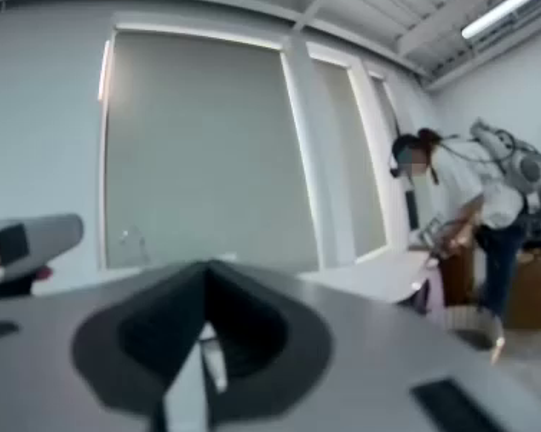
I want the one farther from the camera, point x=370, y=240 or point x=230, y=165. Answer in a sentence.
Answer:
Comparing point x=370, y=240 with point x=230, y=165, the object at greater depth is point x=370, y=240.
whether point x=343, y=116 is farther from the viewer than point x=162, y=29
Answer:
yes
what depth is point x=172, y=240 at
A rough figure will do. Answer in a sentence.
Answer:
In this image, the depth of point x=172, y=240 is roughly 124 centimetres.
